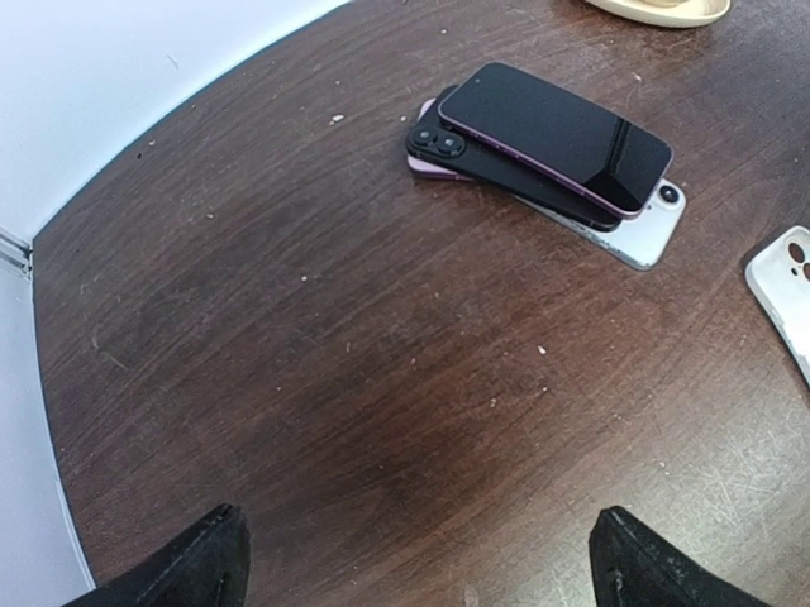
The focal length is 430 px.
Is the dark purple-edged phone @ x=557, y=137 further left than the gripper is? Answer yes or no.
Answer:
no
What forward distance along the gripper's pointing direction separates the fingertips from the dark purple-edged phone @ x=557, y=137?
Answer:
20.0 cm
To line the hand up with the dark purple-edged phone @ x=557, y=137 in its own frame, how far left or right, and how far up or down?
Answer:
right by 8.4 cm, up by 9.0 cm
